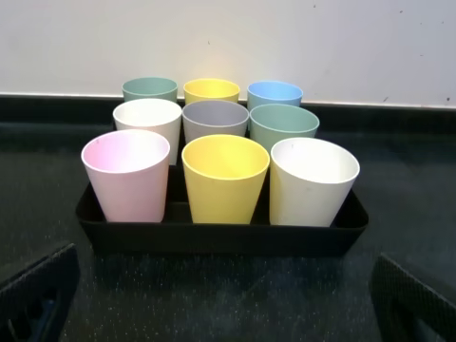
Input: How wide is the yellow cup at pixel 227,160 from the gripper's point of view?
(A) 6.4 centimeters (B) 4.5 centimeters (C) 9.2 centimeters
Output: A
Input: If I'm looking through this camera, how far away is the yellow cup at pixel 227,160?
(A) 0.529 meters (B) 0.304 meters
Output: B
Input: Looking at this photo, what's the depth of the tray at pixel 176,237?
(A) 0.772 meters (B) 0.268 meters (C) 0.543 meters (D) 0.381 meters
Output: B
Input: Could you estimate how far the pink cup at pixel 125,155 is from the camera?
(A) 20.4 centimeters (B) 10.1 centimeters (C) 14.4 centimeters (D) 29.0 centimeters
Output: D
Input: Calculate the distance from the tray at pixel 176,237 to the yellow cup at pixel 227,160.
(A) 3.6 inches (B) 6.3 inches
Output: A
